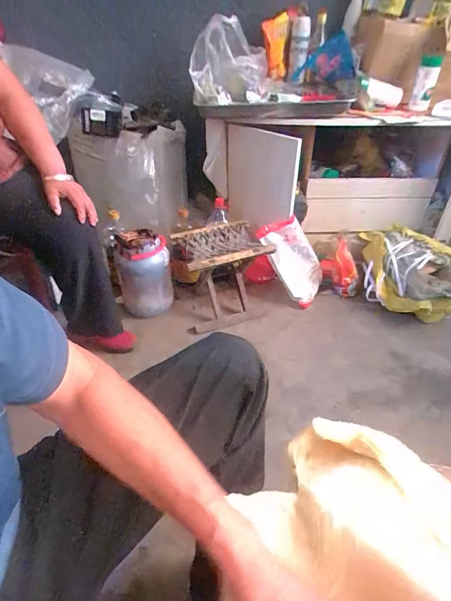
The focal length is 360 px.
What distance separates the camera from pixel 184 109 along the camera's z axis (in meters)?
1.237

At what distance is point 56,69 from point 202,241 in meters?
0.672

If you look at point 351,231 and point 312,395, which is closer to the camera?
point 312,395

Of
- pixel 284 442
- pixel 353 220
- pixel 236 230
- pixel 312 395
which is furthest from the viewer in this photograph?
pixel 353 220

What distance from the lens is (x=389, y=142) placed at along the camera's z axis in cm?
123.6

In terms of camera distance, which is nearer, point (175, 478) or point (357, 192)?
point (175, 478)

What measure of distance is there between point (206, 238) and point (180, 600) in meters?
0.879

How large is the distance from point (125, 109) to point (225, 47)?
403mm

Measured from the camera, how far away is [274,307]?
1.255m

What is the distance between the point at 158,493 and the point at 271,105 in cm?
101.8

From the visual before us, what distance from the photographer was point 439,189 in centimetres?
126.4

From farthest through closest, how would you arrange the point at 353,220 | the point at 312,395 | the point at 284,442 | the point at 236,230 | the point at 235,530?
the point at 353,220 → the point at 236,230 → the point at 312,395 → the point at 284,442 → the point at 235,530

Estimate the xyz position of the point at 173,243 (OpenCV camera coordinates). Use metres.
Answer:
(-0.170, -0.185, 1.158)

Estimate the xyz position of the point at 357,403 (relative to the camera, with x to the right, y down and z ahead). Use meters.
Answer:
(0.363, 0.282, 0.978)

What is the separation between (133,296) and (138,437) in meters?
0.870

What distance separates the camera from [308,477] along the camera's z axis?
0.491m

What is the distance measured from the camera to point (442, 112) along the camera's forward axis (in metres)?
1.101

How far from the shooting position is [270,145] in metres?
1.098

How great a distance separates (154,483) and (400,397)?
85.2 centimetres

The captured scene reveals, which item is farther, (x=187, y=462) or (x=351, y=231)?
(x=351, y=231)

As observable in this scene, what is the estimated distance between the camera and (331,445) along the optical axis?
50.4 cm

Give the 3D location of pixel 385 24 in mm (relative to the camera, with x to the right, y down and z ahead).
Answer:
(529, -912, 1175)

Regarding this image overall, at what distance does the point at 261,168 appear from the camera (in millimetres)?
1248
